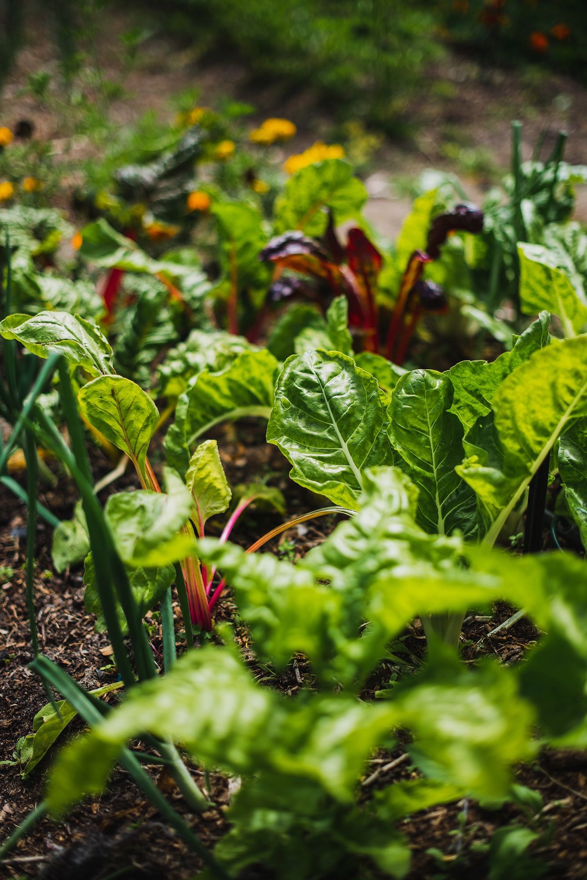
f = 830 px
So how far is the purple-red chard leaf at (365, 280) from the rainbow chard stem at (278, 531)? -> 43.4 centimetres
What would you say the width of the glossy wet leaf at (329, 423) is? -> 11.1 centimetres
Okay, and how long is the rainbow chard stem at (278, 531)? -> 15.3 centimetres
